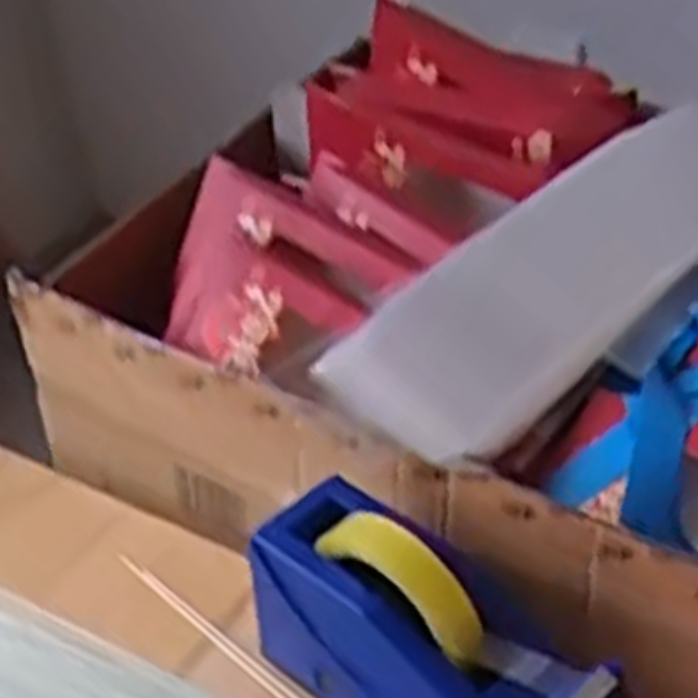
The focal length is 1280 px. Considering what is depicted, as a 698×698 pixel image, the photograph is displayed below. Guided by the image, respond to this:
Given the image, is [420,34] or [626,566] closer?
[626,566]

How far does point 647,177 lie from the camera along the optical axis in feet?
2.75

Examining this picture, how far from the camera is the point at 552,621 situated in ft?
2.19

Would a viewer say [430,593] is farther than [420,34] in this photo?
No

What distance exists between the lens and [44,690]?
68.3cm

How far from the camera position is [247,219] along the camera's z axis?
0.81 m

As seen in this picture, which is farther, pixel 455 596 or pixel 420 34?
pixel 420 34

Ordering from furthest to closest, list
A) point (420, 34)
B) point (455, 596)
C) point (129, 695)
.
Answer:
point (420, 34), point (129, 695), point (455, 596)

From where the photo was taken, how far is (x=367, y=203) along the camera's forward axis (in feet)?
2.67

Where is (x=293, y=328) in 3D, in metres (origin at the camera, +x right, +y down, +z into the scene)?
(-0.032, -0.011, 0.754)

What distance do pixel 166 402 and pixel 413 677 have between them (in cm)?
27.7

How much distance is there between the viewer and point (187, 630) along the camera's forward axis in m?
0.71

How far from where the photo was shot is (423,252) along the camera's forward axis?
80.2 centimetres

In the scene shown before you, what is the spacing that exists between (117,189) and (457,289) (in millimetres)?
1471

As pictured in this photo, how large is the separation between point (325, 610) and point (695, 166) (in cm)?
41.6

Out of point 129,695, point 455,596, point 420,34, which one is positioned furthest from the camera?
point 420,34

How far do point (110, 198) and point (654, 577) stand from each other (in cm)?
163.5

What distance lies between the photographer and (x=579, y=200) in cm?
84.4

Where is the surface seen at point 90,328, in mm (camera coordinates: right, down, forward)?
(-157, -11, 799)

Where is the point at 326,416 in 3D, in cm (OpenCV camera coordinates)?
(-1.2, 3.8, 69.8)

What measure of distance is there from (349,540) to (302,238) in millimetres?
247

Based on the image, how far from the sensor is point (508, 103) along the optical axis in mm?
926

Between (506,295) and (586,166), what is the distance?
0.15 metres
